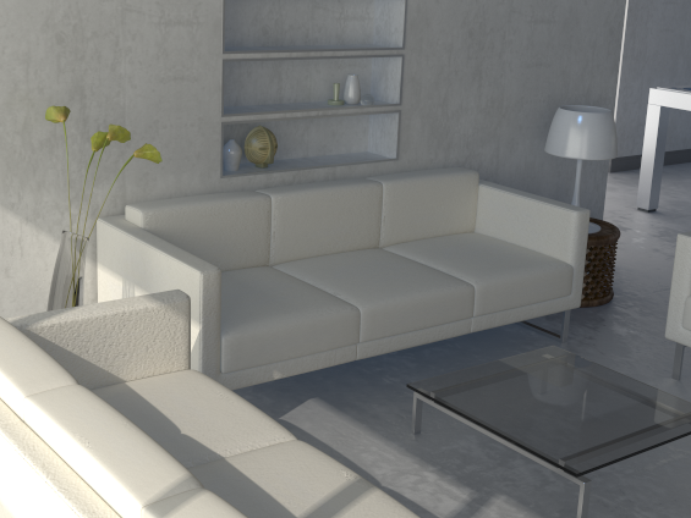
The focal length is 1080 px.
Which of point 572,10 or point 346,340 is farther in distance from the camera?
point 572,10

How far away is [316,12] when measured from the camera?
15.6ft

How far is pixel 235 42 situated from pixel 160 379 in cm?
186

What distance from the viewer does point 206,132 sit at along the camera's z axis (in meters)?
4.33

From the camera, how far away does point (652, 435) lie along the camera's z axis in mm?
3393

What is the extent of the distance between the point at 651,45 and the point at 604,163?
9.66 ft

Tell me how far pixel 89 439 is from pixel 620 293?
376 cm

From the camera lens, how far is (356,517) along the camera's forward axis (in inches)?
97.3

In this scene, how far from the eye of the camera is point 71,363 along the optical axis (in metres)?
3.07

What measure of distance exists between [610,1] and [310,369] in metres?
2.84

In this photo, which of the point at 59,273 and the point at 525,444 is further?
the point at 59,273

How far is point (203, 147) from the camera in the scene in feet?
14.2

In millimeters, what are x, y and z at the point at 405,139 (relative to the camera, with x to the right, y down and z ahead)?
(275, -547, 4958)

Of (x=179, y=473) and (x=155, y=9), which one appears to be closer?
(x=179, y=473)

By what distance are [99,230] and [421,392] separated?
1.37m

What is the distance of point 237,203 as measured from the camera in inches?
166

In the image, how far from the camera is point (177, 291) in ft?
10.8

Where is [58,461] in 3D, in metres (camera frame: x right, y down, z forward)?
(-0.58, 0.41, 2.22)

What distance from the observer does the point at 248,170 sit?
458 centimetres

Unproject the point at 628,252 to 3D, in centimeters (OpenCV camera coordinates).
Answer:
(162, -4, 620)

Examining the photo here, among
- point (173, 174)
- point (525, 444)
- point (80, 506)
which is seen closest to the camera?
point (80, 506)

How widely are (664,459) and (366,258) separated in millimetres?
1460

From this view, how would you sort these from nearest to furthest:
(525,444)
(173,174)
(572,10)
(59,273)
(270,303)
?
(525,444)
(59,273)
(270,303)
(173,174)
(572,10)
